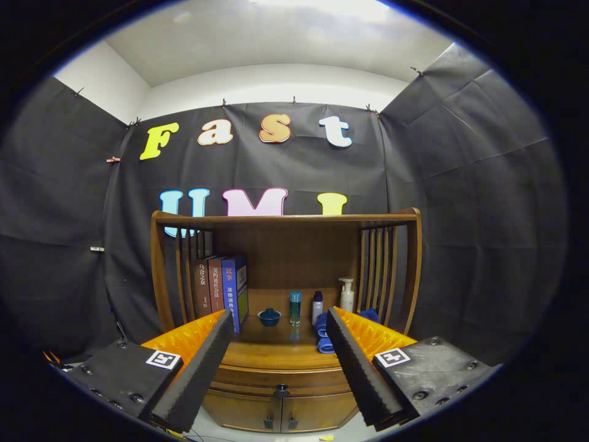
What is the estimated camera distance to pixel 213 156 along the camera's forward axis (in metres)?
1.022

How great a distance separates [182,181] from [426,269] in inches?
56.15

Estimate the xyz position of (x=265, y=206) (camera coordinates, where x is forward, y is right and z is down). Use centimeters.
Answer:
(98.0, -14.0, -8.2)

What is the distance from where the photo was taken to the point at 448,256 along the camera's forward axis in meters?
0.728

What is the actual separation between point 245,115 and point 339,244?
104.3 centimetres

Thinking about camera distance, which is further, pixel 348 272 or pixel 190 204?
pixel 190 204

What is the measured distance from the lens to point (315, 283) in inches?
26.98

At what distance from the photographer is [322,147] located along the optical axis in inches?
42.19

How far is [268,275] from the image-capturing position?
0.684 metres

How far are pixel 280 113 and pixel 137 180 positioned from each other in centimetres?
102.6

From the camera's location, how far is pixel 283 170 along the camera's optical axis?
1031 mm

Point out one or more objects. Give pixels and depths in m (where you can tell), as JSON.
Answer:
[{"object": "wooden countertop", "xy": [278, 355], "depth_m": 0.389}, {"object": "brown wooden cabinet", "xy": [281, 405]}, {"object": "white pump dispenser", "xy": [347, 295], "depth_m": 0.593}, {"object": "small dark blue lidded bowl", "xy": [269, 317], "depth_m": 0.558}, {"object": "rolled blue cloth", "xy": [323, 334]}, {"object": "slim teal-capped bottle", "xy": [295, 307], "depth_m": 0.580}]

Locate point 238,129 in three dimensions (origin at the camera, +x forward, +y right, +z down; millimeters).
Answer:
(1049, -318, -632)

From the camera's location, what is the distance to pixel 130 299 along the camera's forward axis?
0.862 m

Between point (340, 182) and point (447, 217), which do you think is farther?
point (340, 182)

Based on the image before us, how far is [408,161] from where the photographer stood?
1.016 metres

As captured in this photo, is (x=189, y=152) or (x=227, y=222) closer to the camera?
(x=227, y=222)

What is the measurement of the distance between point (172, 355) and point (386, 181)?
3.993 feet
